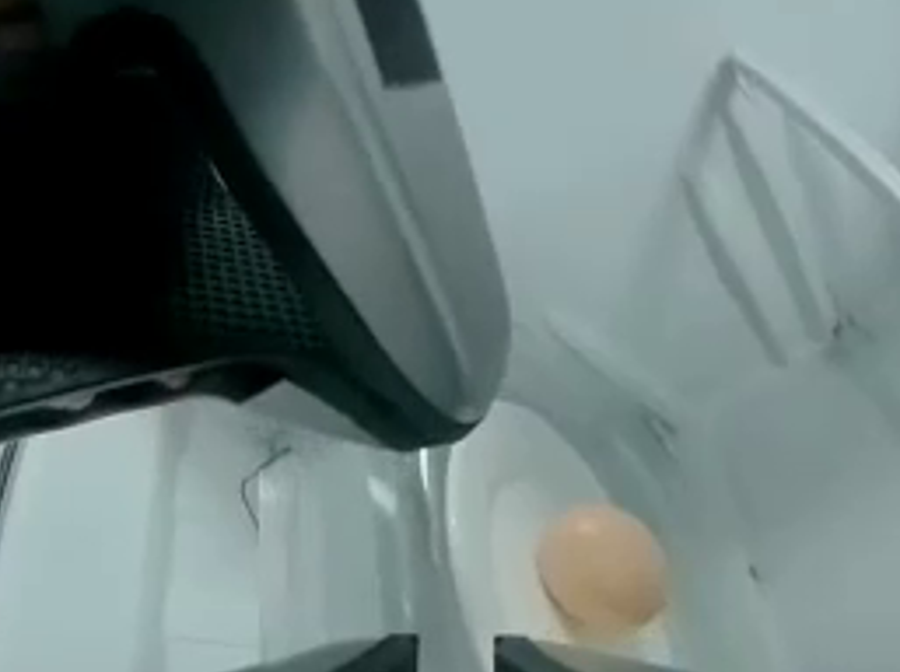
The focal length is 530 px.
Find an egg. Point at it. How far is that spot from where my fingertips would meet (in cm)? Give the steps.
Where the fingertips would meet: at (424, 645), depth ≈ 10.7 cm
Egg: at (600, 558), depth ≈ 16.6 cm
Forward = object depth - fingertip depth = 16.6 - 10.7 = 5.9 cm
Right of the fingertips ≈ 5.4 cm
Down from the fingertips ≈ 0.0 cm
Total distance = sqrt(forward^2 + right^2 + down^2) = sqrt(5.9^2 + 5.4^2 + 0.0^2) = 8.0 cm
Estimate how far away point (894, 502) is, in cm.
30.5
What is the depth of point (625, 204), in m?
0.248
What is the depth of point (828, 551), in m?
0.328
